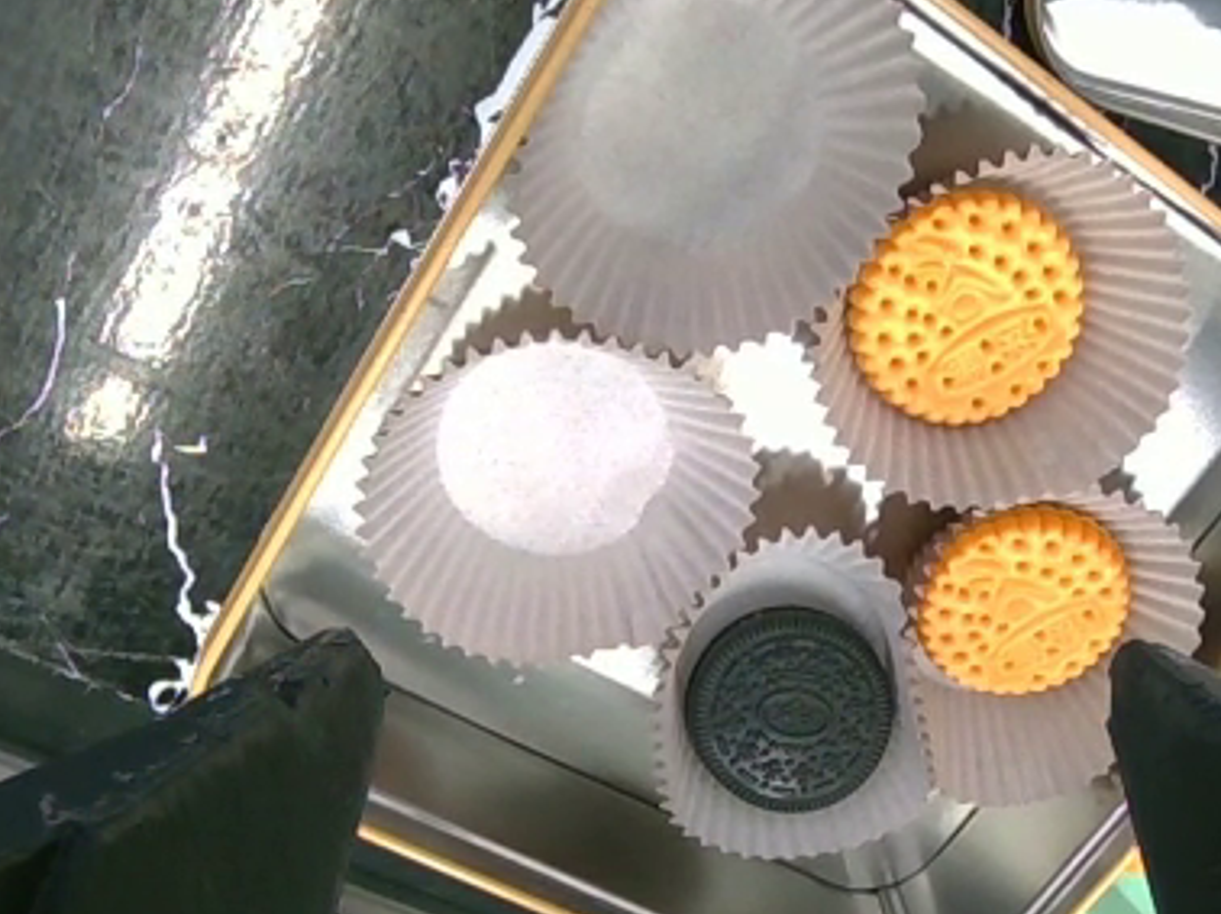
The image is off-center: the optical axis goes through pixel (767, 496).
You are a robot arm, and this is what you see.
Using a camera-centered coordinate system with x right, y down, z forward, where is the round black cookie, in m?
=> (0.004, 0.044, 0.279)
